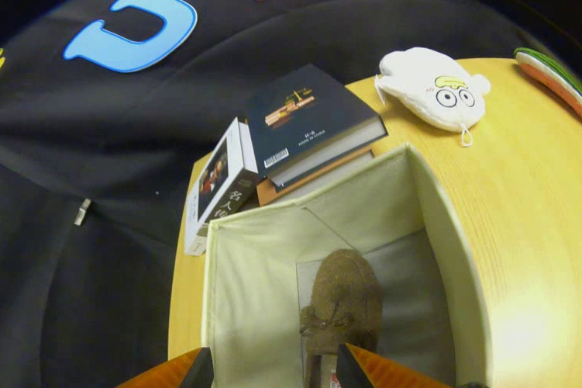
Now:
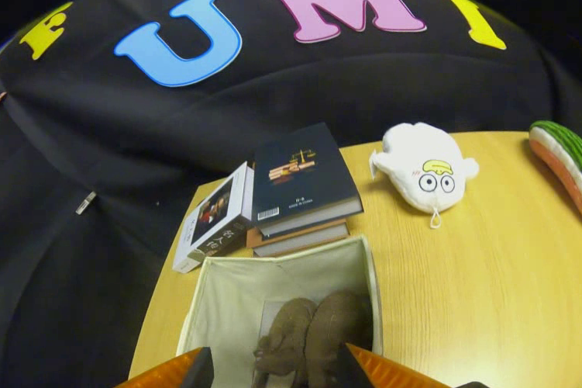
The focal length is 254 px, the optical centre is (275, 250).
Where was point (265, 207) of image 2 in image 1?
[270, 153]
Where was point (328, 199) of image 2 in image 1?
[342, 126]
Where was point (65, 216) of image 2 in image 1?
[64, 231]
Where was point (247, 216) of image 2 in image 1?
[252, 168]
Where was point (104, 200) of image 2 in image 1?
[100, 204]
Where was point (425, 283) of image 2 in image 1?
[479, 209]
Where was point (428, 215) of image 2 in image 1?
[456, 133]
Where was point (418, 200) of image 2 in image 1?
[441, 118]
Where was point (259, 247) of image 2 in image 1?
[275, 201]
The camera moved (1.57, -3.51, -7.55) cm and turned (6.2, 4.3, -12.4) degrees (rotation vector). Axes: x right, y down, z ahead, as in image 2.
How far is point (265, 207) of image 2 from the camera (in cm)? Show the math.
Same point in image 1: (270, 153)
Lens distortion: too large to triangulate
Depth by eye ~ 40.9 cm
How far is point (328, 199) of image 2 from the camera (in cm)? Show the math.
Same point in image 1: (342, 126)
Lens distortion: too large to triangulate
Depth by eye ~ 35.4 cm
